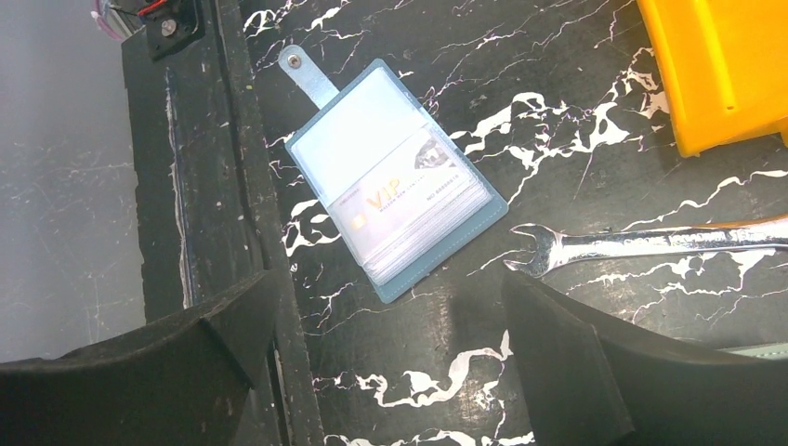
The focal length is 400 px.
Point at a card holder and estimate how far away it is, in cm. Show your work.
Location: (409, 199)
Edges: (335, 224), (445, 132)
Apparent size = sqrt((445 - 335)^2 + (224 - 132)^2) = 143 px
Real size: about 9.9 cm
Depth = focal length * real size / apparent size = 400 * 9.9 / 143 = 27.7 cm
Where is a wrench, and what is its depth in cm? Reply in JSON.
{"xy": [756, 234], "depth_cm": 20.8}
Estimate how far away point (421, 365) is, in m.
0.261
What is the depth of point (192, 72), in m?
0.404
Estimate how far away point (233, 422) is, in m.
0.107
